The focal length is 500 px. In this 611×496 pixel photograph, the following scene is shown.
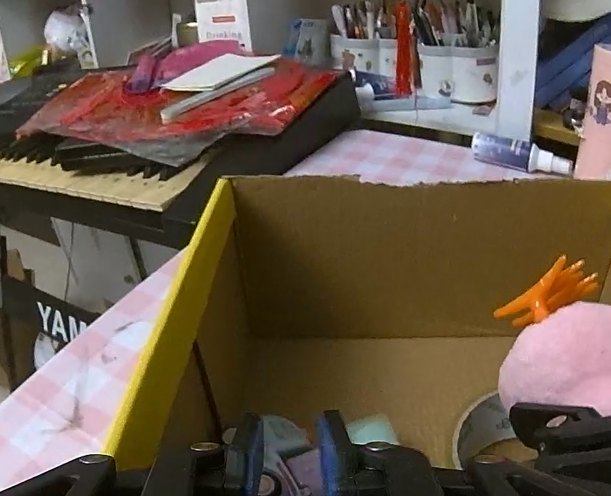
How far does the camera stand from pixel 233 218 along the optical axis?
0.267 metres

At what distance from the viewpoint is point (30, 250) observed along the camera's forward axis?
1853 mm

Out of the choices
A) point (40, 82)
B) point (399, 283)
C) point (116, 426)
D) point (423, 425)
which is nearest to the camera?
point (116, 426)

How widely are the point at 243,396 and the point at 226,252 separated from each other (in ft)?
0.277

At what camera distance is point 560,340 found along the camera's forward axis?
0.520 feet

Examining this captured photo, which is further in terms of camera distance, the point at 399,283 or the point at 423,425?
the point at 399,283

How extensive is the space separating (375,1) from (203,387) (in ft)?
2.648

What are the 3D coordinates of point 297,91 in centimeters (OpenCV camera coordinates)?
(-0.9, -19.0, 58.9)

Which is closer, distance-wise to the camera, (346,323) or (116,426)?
(116,426)

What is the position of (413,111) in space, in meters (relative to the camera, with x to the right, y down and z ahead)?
(0.155, -0.199, 0.698)

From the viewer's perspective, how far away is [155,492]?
7.5cm

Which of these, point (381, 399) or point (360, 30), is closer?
point (381, 399)

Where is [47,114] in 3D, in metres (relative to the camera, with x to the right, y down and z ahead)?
(-0.400, -0.219, 0.698)

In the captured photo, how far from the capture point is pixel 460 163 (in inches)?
21.47

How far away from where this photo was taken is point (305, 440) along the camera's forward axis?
217 mm

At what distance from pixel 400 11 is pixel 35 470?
0.570m

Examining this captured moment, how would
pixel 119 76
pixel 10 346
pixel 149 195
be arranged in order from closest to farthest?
pixel 149 195, pixel 119 76, pixel 10 346

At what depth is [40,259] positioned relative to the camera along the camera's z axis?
5.842ft

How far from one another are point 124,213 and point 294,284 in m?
0.285

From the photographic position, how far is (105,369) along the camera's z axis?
308 millimetres

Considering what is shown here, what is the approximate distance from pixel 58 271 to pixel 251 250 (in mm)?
1627

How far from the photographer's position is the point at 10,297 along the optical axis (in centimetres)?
108.1

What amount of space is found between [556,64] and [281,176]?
0.481 metres
